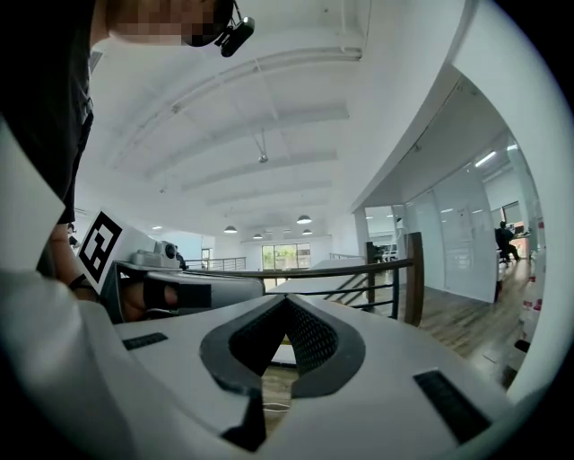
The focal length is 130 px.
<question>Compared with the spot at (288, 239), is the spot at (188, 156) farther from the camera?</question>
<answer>no</answer>
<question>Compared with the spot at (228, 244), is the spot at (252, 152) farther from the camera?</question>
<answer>no</answer>
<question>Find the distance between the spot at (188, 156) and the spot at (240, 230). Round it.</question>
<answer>4.5 m</answer>
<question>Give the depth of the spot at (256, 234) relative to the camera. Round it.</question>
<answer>6.9 m</answer>
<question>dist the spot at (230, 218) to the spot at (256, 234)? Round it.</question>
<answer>1.5 m</answer>
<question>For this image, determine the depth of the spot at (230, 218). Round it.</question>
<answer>6.6 m</answer>
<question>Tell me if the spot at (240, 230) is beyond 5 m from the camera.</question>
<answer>yes</answer>
